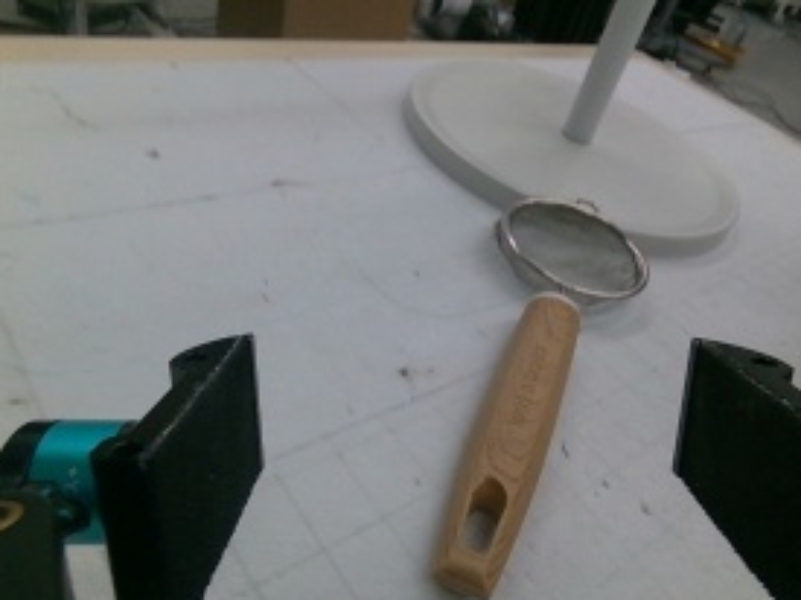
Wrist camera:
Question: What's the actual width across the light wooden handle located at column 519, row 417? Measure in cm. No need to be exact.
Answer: Around 2 cm.

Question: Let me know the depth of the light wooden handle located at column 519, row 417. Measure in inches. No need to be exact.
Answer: Around 8 in.

